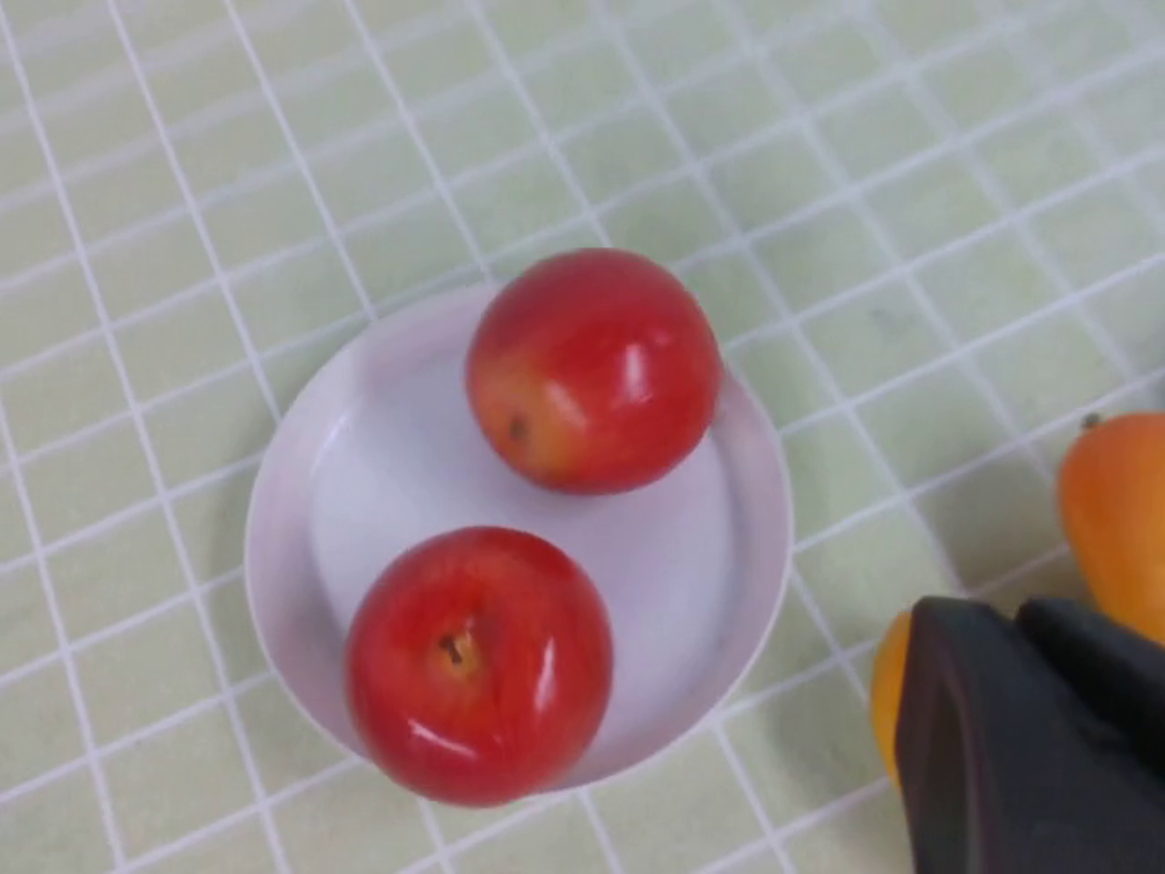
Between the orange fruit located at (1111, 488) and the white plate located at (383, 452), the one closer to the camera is the orange fruit.
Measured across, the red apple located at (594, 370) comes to 3.1in.
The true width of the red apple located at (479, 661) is 3.0in.
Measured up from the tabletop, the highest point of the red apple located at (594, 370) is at 3.4in.
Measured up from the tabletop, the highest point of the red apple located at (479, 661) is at 3.0in.
